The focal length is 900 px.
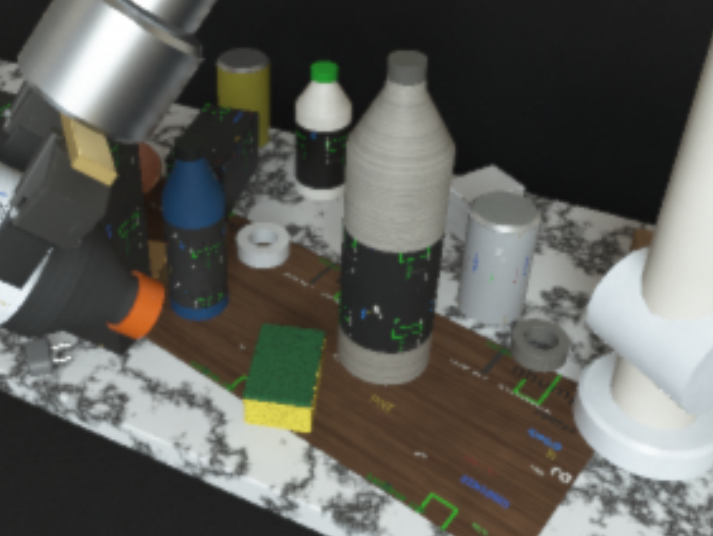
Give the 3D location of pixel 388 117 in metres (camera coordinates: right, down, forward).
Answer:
(0.024, -0.118, 0.705)

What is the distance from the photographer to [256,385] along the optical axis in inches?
31.29

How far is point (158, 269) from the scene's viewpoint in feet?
3.02

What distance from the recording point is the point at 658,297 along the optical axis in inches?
28.51

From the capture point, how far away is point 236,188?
1.05m

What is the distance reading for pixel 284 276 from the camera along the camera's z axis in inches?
38.11

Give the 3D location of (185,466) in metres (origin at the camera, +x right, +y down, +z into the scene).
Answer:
(-0.150, 0.171, 0.795)

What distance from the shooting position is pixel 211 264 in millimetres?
869

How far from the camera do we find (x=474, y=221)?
867mm

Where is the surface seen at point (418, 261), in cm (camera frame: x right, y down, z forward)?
(5.0, -0.7, 77.1)

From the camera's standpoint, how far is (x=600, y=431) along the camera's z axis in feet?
2.61

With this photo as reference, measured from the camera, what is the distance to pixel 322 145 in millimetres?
1033

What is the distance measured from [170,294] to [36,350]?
0.469ft
